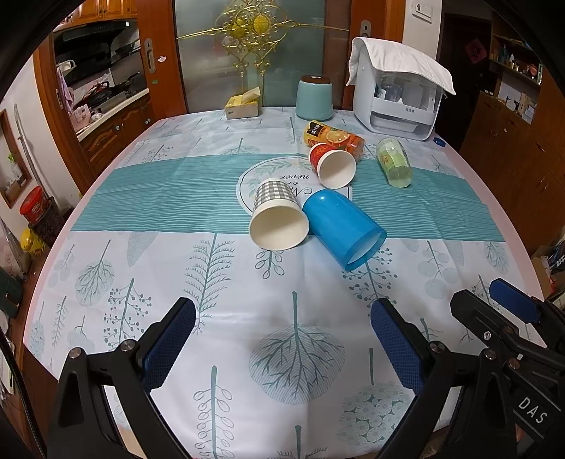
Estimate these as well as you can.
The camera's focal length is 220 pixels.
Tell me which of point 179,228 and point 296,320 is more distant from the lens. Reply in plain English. Of point 179,228 and point 296,320, the one with the larger depth is point 179,228.
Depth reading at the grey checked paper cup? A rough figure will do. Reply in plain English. From where the picture was taken, the grey checked paper cup is about 255 millimetres away.
